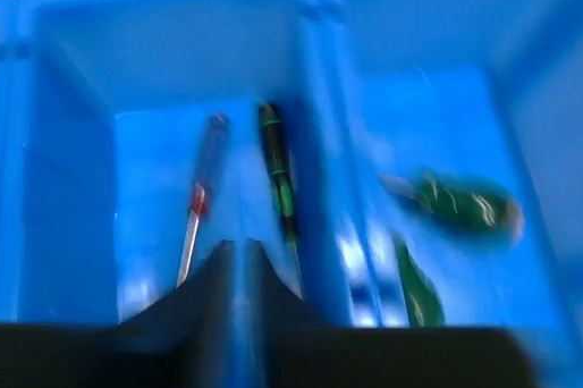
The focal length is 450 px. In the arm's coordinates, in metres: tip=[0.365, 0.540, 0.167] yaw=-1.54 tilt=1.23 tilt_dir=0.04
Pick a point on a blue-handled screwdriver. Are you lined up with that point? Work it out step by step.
Blue-handled screwdriver: at (200, 190)
Going straight down, the gripper lands at: (255, 301)
Offset right in the picture ≈ -0.038 m
Offset up in the picture ≈ 0.074 m
Picture right, in the arm's axes = (cos(yaw), sin(yaw)) = (cos(-1.54), sin(-1.54)) = (0.031, -1.000)
Picture up, in the arm's axes = (-sin(yaw), cos(yaw)) = (1.000, 0.031)
Move = offset right × picture right + offset up × picture up = -0.038 × (0.031, -1.000) + 0.074 × (1.000, 0.031) = (0.073, 0.040) m
New position = tip + move = (0.365, 0.540) + (0.073, 0.040) = (0.438, 0.580) m
Length of the move = √(0.073² + 0.040²) = 0.083 m
Lined up (within 0.02 m)? 0.083 ≥ 0.02, so no
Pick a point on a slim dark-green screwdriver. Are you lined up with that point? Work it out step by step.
Slim dark-green screwdriver: at (280, 178)
Going straight down, the gripper lands at: (255, 301)
Offset right in the picture ≈ 0.016 m
Offset up in the picture ≈ 0.080 m
Picture right, in the arm's axes = (cos(yaw), sin(yaw)) = (cos(-1.54), sin(-1.54)) = (0.031, -1.000)
Picture up, in the arm's axes = (-sin(yaw), cos(yaw)) = (1.000, 0.031)
Move = offset right × picture right + offset up × picture up = 0.016 × (0.031, -1.000) + 0.080 × (1.000, 0.031) = (0.080, -0.014) m
New position = tip + move = (0.365, 0.540) + (0.080, -0.014) = (0.445, 0.526) m
Length of the move = √(0.080² + (-0.014)²) = 0.081 m
Lined up (within 0.02 m)? 0.081 ≥ 0.02, so no
